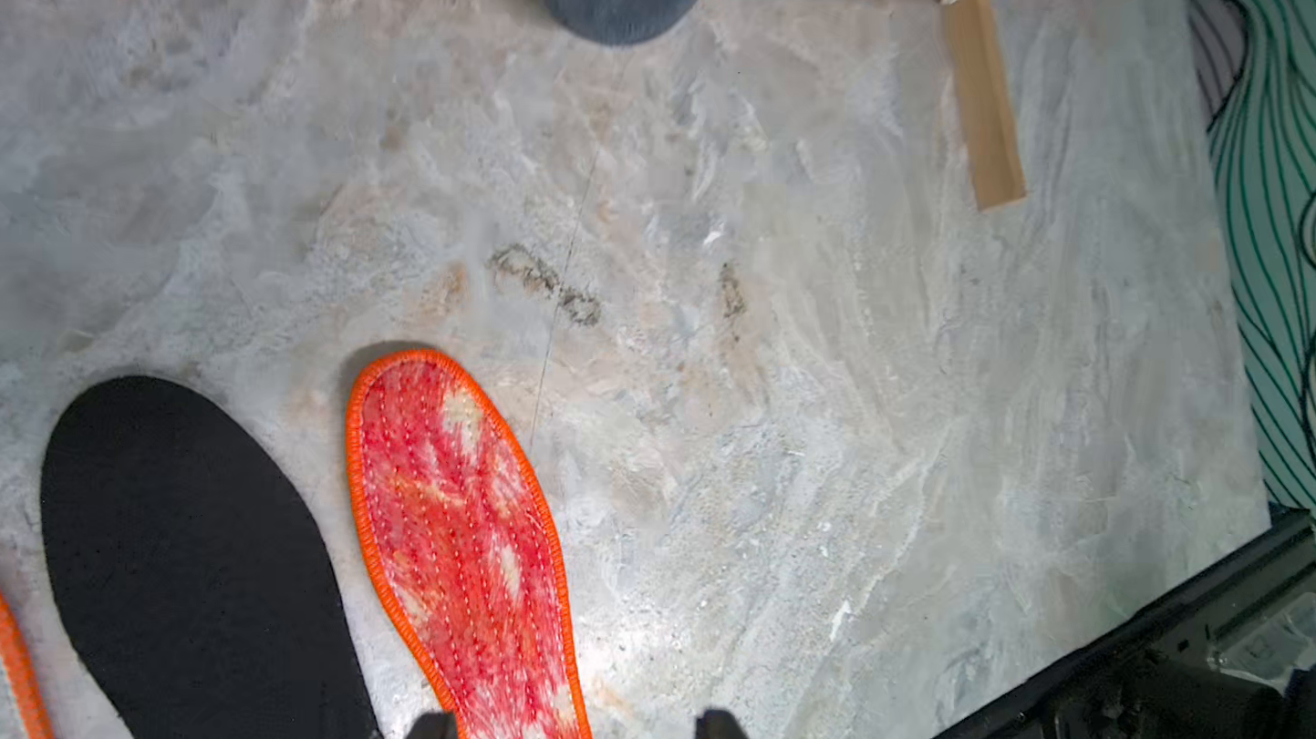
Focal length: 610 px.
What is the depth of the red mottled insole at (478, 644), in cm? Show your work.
Real size ≈ 6.3 cm
Edges: (420, 664), (569, 615)
Size in pixels = √((569 − 420)² + (664 − 615)²) = 157 px
Depth = focal length × real size ÷ size in pixels = 610 × 6.3 ÷ 157 = 24.5 cm
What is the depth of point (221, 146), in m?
0.23
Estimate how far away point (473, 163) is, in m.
0.27
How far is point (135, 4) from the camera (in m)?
0.22
